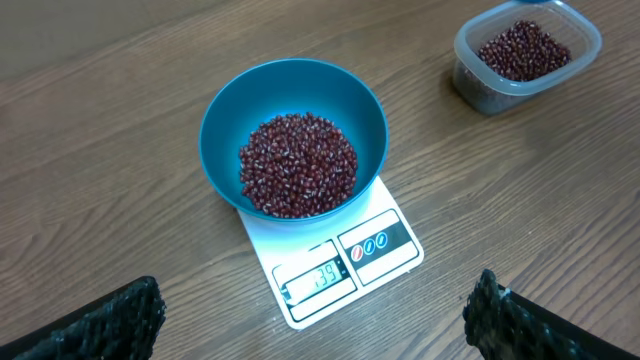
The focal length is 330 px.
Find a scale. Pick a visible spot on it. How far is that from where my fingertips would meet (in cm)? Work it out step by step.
Where the fingertips would meet: at (317, 295), depth ≈ 9.5 cm
Scale: at (332, 258), depth ≈ 32.7 cm
Forward = object depth - fingertip depth = 32.7 - 9.5 = 23.2 cm
Right of the fingertips ≈ 1.2 cm
Down from the fingertips ≈ 4.4 cm
Straight-line distance = √(forward² + right² + down²) = √(23.2² + 1.2² + 4.4²) = 23.6 cm
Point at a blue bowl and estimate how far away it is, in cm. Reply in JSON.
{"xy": [290, 85], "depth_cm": 34.6}
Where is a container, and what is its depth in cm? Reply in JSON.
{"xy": [490, 91], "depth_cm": 37.1}
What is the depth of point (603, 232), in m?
0.355
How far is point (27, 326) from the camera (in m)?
0.319
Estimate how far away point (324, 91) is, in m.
0.349
